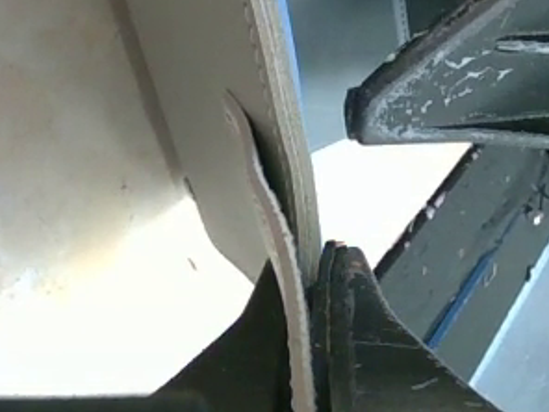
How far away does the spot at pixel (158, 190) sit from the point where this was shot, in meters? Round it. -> 0.21
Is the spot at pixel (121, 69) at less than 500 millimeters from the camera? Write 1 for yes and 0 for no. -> 1
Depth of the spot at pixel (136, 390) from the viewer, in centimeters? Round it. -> 22
